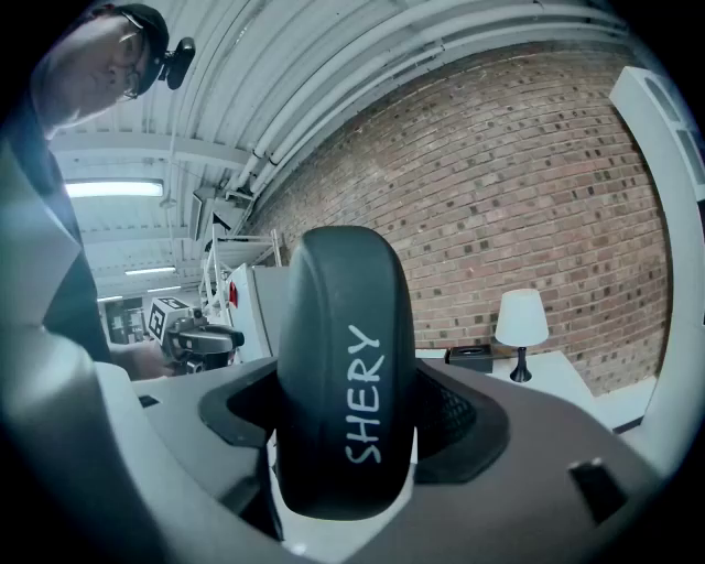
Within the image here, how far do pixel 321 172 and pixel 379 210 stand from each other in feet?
2.332

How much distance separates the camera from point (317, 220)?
1.333 metres

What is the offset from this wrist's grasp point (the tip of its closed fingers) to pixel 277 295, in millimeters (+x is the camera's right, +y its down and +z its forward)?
(-451, 52, 848)

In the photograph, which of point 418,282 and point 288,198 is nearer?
point 418,282

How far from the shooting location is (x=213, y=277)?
190.2cm

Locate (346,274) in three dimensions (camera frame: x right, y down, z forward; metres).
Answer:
(-0.003, -0.002, 0.078)

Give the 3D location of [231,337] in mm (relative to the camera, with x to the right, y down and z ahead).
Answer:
(-189, 93, 219)

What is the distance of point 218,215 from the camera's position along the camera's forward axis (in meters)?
1.820

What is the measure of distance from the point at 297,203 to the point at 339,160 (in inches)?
23.01

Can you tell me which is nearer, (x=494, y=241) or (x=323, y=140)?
(x=494, y=241)

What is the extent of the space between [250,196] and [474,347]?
2.435 meters

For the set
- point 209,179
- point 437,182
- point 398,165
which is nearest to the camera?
point 437,182

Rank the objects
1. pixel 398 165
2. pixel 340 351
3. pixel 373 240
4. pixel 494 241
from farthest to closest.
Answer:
pixel 398 165, pixel 494 241, pixel 373 240, pixel 340 351

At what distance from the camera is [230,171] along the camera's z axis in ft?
5.185

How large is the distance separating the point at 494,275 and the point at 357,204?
92.0 centimetres

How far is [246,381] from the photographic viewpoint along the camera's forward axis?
6.1 centimetres

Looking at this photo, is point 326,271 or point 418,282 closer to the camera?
point 326,271

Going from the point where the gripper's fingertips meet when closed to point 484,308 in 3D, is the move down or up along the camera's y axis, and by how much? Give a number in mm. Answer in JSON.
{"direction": "down", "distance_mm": 98}

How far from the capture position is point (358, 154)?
1031mm

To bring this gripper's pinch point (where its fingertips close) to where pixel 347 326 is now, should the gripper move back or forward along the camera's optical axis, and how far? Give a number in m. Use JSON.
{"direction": "back", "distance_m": 0.037}

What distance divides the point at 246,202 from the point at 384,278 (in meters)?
2.486

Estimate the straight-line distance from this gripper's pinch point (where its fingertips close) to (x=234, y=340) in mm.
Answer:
217

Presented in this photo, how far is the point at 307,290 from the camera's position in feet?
0.261

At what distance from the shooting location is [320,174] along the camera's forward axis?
1.279 metres

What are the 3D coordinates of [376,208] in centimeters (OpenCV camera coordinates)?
(15.1, -44.4, 100.2)

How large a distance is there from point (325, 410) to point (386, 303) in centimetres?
5.6

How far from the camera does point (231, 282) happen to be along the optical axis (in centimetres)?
96.7
